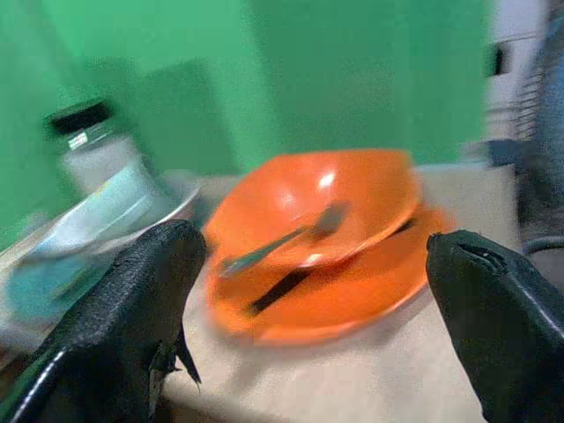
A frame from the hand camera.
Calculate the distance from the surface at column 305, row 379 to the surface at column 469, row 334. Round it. 6 inches
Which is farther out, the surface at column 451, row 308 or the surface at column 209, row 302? The surface at column 209, row 302
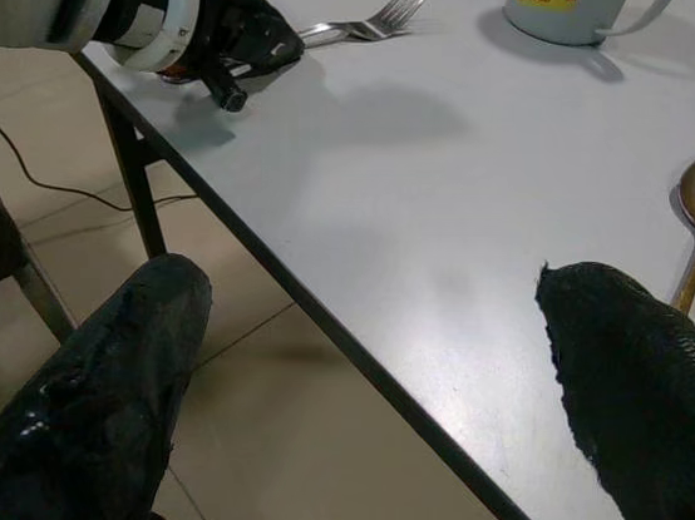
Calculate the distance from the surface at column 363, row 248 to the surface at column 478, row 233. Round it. 2 inches
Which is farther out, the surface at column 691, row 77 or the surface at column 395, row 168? The surface at column 691, row 77
